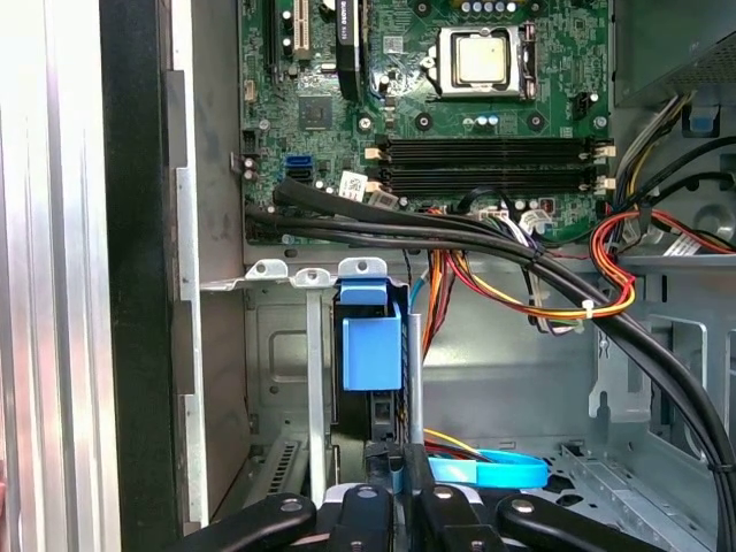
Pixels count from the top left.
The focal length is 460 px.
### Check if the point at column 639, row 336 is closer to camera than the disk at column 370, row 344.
No

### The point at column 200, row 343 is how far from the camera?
0.156 m, roughly.

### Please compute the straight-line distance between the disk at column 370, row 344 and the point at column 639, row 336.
Roughly 0.142 m in a straight line.

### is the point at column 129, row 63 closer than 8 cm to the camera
No

